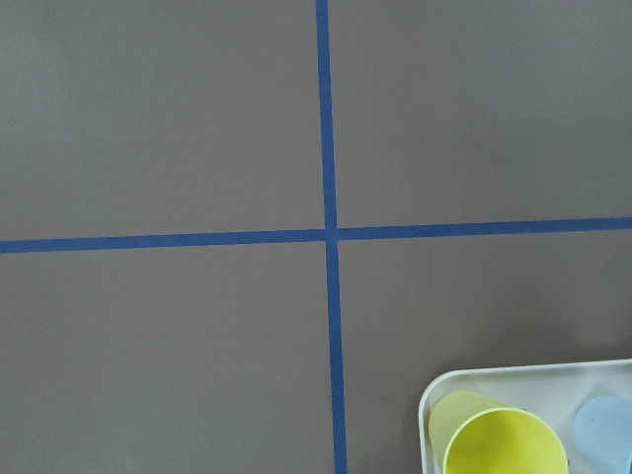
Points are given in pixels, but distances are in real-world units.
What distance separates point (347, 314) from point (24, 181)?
28.5 cm

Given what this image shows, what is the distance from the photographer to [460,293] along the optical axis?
0.37 meters

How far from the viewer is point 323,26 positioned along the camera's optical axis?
0.38 metres

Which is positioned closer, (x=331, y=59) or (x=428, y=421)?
(x=428, y=421)

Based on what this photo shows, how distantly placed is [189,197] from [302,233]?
0.318 ft

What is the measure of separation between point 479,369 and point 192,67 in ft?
1.10

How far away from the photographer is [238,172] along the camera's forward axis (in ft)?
1.23

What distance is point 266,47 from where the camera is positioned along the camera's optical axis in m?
0.38

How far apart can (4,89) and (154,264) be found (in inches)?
7.65

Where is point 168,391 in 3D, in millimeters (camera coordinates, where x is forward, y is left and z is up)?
(363, 117, -120)

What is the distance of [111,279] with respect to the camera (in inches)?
14.54

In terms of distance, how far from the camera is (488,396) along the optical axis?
361 millimetres

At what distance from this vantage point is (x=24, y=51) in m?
0.38

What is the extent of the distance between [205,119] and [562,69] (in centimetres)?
30.0

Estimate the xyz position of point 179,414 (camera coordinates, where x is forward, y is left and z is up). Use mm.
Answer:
(362, 108, -138)

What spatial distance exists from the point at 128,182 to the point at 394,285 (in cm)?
23.2

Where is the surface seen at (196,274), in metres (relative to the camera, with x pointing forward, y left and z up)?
(0.370, 0.097, -0.028)

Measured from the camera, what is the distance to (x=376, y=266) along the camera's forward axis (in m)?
0.37

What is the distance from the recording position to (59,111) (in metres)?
0.38
